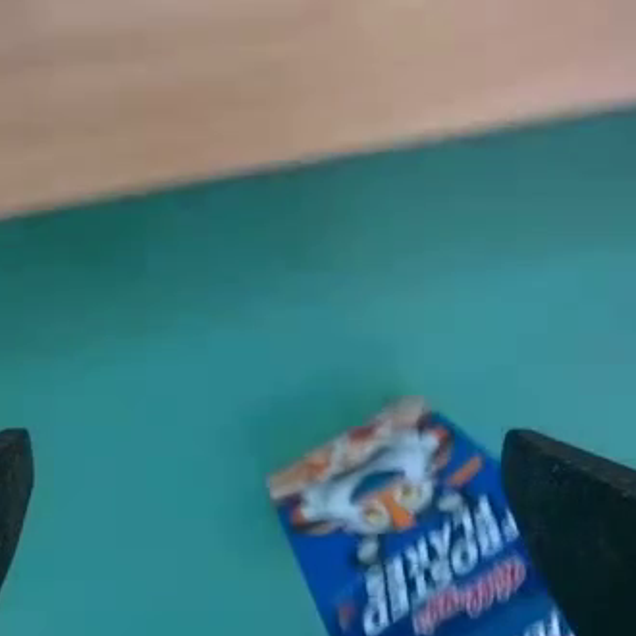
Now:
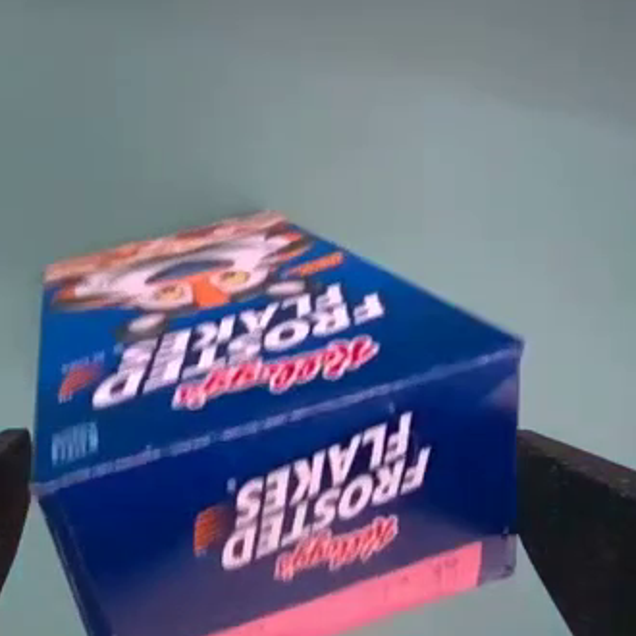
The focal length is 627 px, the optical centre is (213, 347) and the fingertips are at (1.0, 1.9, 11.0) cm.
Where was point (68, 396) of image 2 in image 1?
[347, 627]
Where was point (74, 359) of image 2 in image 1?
[335, 591]
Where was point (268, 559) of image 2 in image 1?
out of view
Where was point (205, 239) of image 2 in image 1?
[373, 441]
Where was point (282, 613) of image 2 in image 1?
out of view
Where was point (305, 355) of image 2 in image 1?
[481, 579]
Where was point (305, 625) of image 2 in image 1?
out of view
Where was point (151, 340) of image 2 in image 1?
[377, 567]
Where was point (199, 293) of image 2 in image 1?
[393, 514]
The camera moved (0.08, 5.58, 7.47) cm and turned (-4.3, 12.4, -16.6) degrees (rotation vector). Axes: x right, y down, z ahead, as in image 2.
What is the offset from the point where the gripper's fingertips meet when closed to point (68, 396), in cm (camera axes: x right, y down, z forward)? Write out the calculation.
Match in image 1: (347, 627)
Lens distortion: small
With the camera's turn undone = (347, 627) rotated by (4.3, -12.4, 16.6) degrees = (134, 577)
Shift in y = 577 - 396 = 181 px
Pixels from centre = 577 - 347 = 230 px
Depth = (focal length * move down - pixels from centre * move ahead) / shift = (627 * 5.58 - 230 * 7.47) / 181 = (3498.66 - 1718.1) / 181 = 1780.56 / 181 = 9.8 cm
Right of the camera = (x - centre x) * depth / focal length = (68 - 213) * 9.8 / 627 = -2.3 cm
Down from the camera = (y - centre y) * depth / focal length = (396 - 347) * 9.8 / 627 = 0.8 cm
Offset = (right, down, depth) - fingertips = (-2.3, 0.8, 9.8) - (1.0, 1.9, 11.0) = (-3.3, -1.1, -1.2) cm
If I closed now, would that point be between the fingertips? maybe
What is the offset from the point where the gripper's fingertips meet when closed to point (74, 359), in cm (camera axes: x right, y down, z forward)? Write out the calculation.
Match in image 1: (335, 591)
Lens distortion: small
With the camera's turn undone = (335, 591) rotated by (4.3, -12.4, 16.6) degrees = (133, 542)
Shift in y = 542 - 359 = 183 px
Pixels from centre = 542 - 347 = 195 px
Depth = (focal length * move down - pixels from centre * move ahead) / shift = (627 * 5.58 - 195 * 7.47) / 183 = (3498.66 - 1456.65) / 183 = 2042.01 / 183 = 11.2 cm
Right of the camera = (x - centre x) * depth / focal length = (74 - 213) * 11.2 / 627 = -2.5 cm
Down from the camera = (y - centre y) * depth / focal length = (359 - 347) * 11.2 / 627 = 0.2 cm
Offset = (right, down, depth) - fingertips = (-2.5, 0.2, 11.2) - (1.0, 1.9, 11.0) = (-3.5, -1.7, 0.2) cm
If I closed now, would that point be between the fingertips? maybe
